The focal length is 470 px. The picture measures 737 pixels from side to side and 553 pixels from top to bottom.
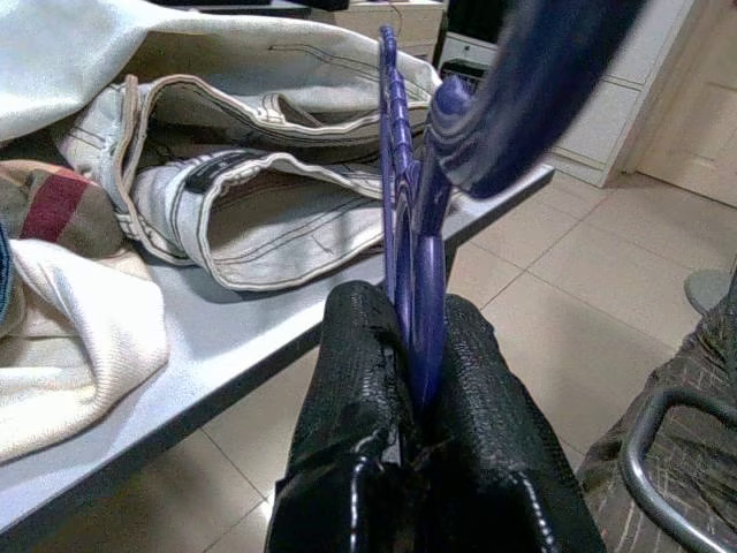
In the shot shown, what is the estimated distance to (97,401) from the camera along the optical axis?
0.546ft

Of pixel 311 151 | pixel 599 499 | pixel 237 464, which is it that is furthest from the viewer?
pixel 237 464

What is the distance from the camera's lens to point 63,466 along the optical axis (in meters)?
0.16

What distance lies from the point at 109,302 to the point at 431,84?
258mm

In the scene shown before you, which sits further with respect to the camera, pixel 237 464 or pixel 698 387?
pixel 237 464

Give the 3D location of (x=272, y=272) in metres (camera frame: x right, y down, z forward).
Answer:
(-0.050, -0.001, 0.243)

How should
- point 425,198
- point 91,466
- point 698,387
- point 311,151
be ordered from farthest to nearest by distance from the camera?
point 698,387 > point 311,151 > point 91,466 > point 425,198

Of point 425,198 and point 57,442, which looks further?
point 57,442

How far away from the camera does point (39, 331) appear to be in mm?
183

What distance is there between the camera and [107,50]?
26.2 centimetres

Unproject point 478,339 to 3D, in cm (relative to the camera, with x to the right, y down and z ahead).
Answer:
(1.7, 1.0, 7.2)

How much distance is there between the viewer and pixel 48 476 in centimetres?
15.5

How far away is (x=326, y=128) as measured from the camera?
254 millimetres

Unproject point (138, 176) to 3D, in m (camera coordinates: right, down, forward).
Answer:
(-0.122, -0.052, 0.246)

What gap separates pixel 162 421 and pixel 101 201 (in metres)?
0.12

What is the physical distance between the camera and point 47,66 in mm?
283

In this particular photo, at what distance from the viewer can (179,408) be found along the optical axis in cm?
18.4

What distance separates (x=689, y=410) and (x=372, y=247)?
1.942 feet

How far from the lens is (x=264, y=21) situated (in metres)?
0.28

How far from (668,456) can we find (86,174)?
2.161 feet

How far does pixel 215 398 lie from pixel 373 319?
0.486 feet

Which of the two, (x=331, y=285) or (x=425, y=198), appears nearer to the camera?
(x=425, y=198)
